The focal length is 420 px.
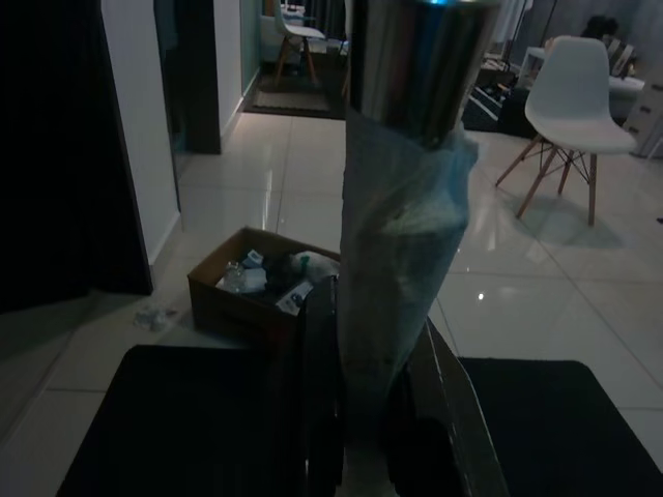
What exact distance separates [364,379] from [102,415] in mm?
916

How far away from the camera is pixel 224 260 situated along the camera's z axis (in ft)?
3.58

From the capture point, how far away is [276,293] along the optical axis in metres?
0.97

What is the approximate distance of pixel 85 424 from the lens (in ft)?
2.63

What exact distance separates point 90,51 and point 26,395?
0.68m

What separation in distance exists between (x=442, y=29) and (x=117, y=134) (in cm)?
97.6

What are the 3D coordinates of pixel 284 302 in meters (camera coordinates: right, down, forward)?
(-0.102, 0.119, 0.925)

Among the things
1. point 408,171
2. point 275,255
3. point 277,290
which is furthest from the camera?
point 275,255

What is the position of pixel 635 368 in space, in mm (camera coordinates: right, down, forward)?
(756, 298, 1050)

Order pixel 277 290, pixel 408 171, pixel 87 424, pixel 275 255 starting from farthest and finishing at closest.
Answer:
pixel 275 255, pixel 277 290, pixel 87 424, pixel 408 171

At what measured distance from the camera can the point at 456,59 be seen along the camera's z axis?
0.237 feet

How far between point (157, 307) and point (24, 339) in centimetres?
28.1

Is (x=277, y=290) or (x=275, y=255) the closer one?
(x=277, y=290)

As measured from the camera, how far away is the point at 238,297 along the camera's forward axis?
35.86 inches

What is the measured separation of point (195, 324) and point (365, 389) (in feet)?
3.42

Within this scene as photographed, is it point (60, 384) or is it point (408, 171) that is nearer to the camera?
point (408, 171)

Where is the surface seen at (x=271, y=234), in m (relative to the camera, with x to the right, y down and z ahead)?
(-0.158, -0.036, 1.129)

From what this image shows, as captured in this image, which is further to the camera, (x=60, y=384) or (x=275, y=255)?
(x=275, y=255)

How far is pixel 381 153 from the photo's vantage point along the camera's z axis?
82mm

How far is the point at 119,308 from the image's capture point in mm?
1063

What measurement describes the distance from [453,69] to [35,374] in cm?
106.1

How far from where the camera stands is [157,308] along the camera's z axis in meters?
1.08

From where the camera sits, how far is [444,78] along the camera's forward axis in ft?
0.24
